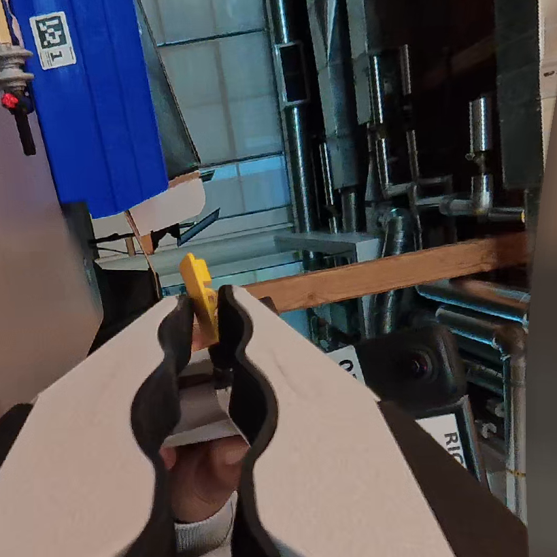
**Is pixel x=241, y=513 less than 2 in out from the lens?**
no

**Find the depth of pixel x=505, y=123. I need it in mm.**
2995 mm, roughly.

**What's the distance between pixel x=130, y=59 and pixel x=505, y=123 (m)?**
It comes to 2.837 m.

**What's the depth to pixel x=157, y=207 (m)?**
The camera is 0.572 m from pixel x=157, y=207.

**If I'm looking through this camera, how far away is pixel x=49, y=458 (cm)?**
Around 7.7 cm.

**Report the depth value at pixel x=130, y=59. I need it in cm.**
Around 48.8 cm.

